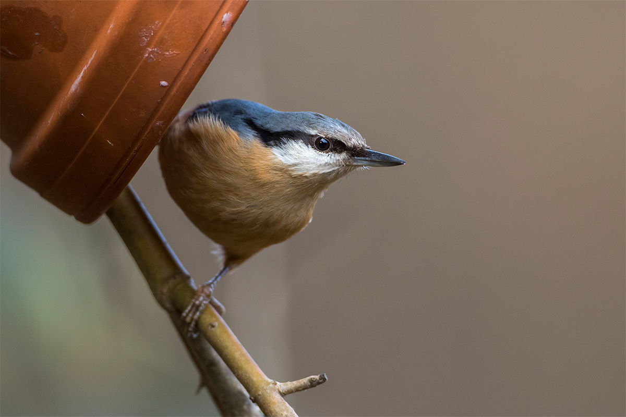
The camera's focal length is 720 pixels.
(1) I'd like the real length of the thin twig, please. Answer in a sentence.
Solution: Judging from the image, the thin twig is about 0.014 m long.
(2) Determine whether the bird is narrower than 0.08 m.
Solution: yes
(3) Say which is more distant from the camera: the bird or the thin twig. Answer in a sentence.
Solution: Between the thin twig and the bird, the one that lies farther from the camera is the bird.
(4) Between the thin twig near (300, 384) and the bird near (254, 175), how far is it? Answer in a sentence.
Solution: Going straight from the bird near (254, 175) to the thin twig near (300, 384) covers 0.073 m.
